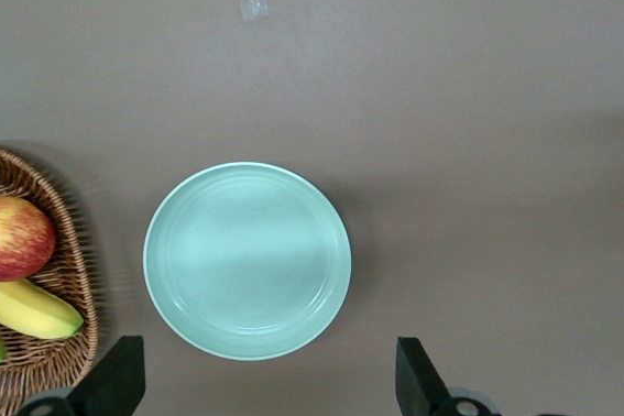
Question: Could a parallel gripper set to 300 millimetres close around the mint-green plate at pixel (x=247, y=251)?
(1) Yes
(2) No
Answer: (1) Yes

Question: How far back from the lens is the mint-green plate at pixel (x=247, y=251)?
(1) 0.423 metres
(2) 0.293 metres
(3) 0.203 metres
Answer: (1) 0.423 metres

